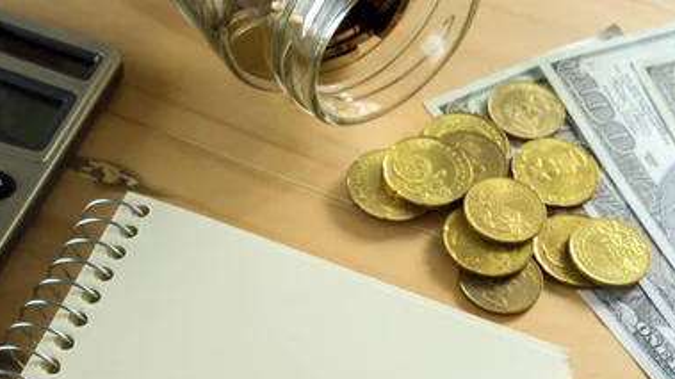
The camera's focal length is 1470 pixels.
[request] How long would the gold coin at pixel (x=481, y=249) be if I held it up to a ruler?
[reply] 2 centimetres
